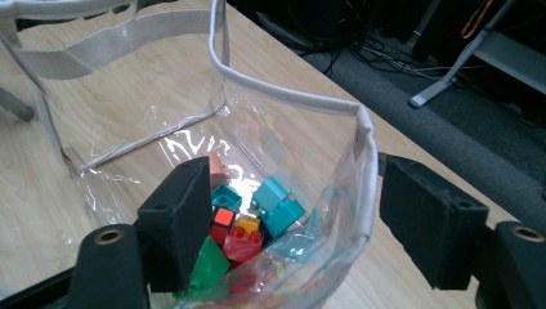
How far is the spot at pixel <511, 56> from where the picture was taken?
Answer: Looks like 143.5 centimetres.
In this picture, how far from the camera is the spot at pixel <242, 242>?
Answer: Approximately 24.7 centimetres.
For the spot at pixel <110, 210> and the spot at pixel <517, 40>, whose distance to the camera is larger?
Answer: The spot at pixel <517, 40> sits farther back.
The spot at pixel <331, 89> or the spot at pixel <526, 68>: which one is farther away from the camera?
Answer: That would be the spot at pixel <526, 68>.
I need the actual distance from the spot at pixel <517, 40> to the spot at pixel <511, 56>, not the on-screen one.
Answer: 8.9 centimetres or so.
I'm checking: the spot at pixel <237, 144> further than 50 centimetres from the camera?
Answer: No.
